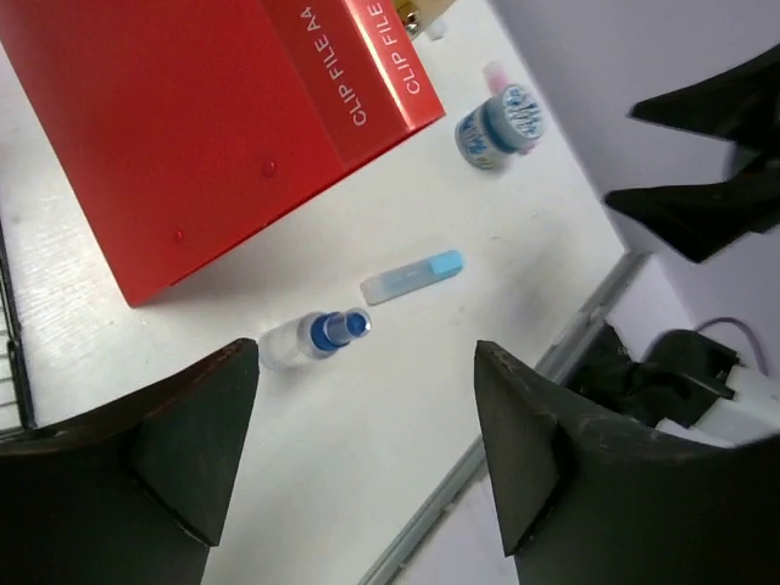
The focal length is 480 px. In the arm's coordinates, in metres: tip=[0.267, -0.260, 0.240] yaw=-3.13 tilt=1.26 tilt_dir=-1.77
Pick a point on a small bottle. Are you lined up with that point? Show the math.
Small bottle: pixel (307, 340)
Where the gripper would land if it went straight down: (192, 405)
Gap right in the picture ~ 0.044 m
Gap up in the picture ~ 0.035 m
Picture right, in the arm's axes = (cos(yaw), sin(yaw)) = (cos(-3.13), sin(-3.13)) = (-1.000, -0.012)
Picture up, in the arm's axes = (-sin(yaw), cos(yaw)) = (0.012, -1.000)
Move = gap right * picture right + gap up * picture up = 0.044 * (-1.000, -0.012) + 0.035 * (0.012, -1.000) = (-0.044, -0.036) m
Goal = tip + move = (0.267, -0.260) + (-0.044, -0.036) = (0.223, -0.296) m
Length of the move = sqrt((-0.044)**2 + (-0.036)**2) = 0.057 m
Lined up (within 0.02 m)? 0.057 >= 0.02, so no
